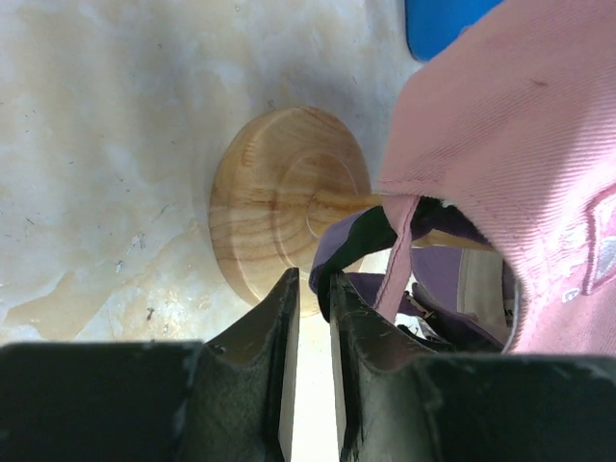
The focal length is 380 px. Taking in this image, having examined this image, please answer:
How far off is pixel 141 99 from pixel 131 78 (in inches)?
0.43

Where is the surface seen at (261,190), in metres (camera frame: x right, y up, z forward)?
(-0.032, 0.026, 0.234)

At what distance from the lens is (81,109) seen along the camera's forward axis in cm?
17.6

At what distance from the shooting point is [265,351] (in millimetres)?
72

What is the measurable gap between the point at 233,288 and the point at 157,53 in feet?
0.480

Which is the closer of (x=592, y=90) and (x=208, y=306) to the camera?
(x=592, y=90)

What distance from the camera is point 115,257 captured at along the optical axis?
0.636ft

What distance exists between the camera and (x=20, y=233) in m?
0.163

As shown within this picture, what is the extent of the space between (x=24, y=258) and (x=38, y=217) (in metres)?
0.019

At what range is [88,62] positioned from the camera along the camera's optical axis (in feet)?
0.580

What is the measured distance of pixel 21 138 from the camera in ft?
0.527

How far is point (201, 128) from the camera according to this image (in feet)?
0.737

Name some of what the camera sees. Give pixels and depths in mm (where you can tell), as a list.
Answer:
- pink cap [520, 125]: 110 mm
- lavender cap [446, 272]

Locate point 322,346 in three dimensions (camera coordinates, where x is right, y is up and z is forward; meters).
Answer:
(0.009, -0.101, 0.331)

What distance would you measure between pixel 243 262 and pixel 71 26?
0.475 feet

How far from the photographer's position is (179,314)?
224mm

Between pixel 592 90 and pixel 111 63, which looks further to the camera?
pixel 111 63

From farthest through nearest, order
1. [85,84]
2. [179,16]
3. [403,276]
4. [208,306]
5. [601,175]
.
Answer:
[208,306], [179,16], [85,84], [403,276], [601,175]
